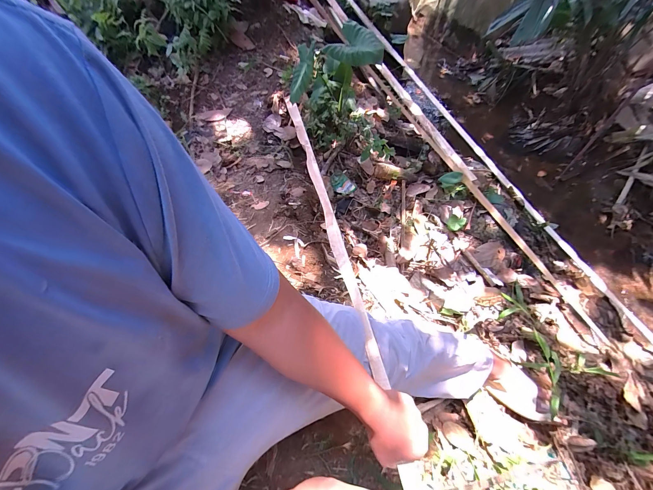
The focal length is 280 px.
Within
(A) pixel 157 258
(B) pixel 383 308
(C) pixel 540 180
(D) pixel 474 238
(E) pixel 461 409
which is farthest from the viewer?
(C) pixel 540 180

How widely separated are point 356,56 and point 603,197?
1.498 metres

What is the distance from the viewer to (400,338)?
0.617 meters

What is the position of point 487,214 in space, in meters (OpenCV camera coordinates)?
(0.675, -0.129, 1.161)

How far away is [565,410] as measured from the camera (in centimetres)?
83.9

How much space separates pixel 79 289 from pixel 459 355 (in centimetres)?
78.3

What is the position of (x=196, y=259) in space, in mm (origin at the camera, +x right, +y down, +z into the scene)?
(-110, 12, 235)

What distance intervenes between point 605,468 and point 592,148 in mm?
1604

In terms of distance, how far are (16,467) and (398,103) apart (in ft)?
5.696

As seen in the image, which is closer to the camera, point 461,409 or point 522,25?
point 461,409

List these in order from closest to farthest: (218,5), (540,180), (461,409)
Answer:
(461,409)
(218,5)
(540,180)

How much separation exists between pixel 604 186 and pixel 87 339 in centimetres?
216.0

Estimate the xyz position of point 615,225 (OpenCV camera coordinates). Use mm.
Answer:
(1458, -97, 1396)

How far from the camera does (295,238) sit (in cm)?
95.2

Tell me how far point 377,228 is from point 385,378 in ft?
2.375

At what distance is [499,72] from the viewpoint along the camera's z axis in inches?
73.90

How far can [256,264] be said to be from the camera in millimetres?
289

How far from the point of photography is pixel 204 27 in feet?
4.458

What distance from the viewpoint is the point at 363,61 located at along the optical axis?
1.041m

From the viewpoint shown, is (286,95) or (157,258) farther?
(286,95)

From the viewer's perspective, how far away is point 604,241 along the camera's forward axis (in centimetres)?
136.2

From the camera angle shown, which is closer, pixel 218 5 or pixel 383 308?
pixel 383 308

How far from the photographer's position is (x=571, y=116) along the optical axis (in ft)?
5.404
